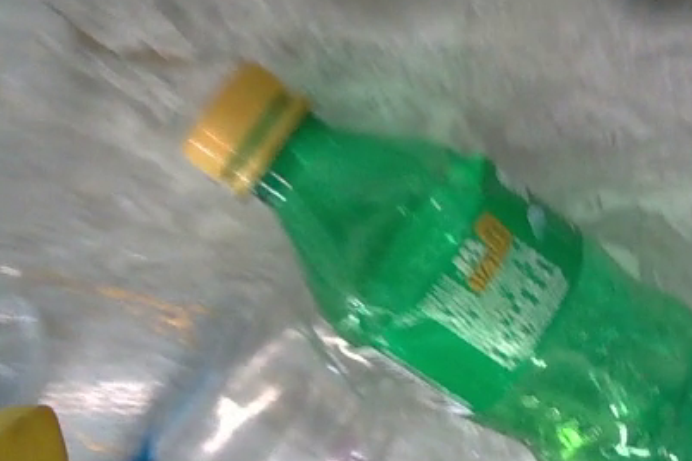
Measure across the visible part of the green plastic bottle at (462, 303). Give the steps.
Real size ~ 5.0 cm
Opposite edges: (416, 372), (533, 200)
Apparent size = sqrt((533 - 416)**2 + (372 - 200)**2) = 208 px
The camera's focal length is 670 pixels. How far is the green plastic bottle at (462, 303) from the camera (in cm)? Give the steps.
Distance from the camera = focal length * real size / apparent size = 670 * 5.0 / 208 = 16.1 cm
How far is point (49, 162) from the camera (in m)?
0.195
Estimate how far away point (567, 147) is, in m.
0.208
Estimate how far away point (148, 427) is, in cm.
21.0
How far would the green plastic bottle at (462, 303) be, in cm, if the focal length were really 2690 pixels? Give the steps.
Distance from the camera = focal length * real size / apparent size = 2690 * 5.0 / 208 = 64.7 cm
